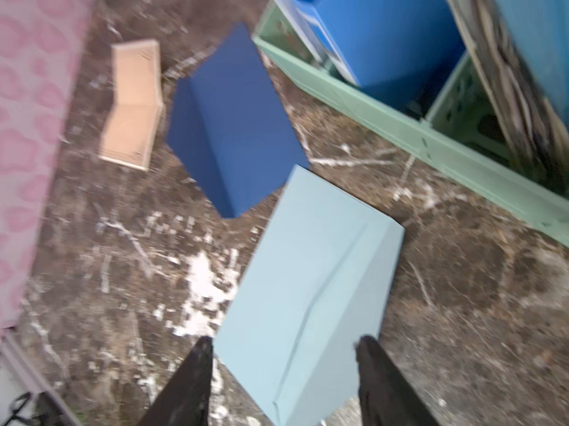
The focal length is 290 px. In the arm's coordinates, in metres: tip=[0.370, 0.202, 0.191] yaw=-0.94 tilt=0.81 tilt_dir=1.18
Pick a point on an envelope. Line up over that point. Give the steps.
Envelope: pixel (311, 297)
Going straight down, the gripper lands at: (388, 291)
Offset right in the image ~ -0.073 m
Offset up in the image ~ -0.011 m
Image right, in the arm's axes = (cos(yaw), sin(yaw)) = (cos(-0.94), sin(-0.94)) = (0.590, -0.808)
Image up, in the arm's axes = (-sin(yaw), cos(yaw)) = (0.808, 0.590)
Move = offset right * image right + offset up * image up = -0.073 * (0.590, -0.808) + (-0.011) * (0.808, 0.590) = (-0.052, 0.052) m
Goal = tip + move = (0.370, 0.202) + (-0.052, 0.052) = (0.318, 0.254) m
Length of the move = sqrt((-0.052)**2 + 0.052**2) = 0.074 m
Already lined up (within 0.02 m)? 0.074 >= 0.02, so no
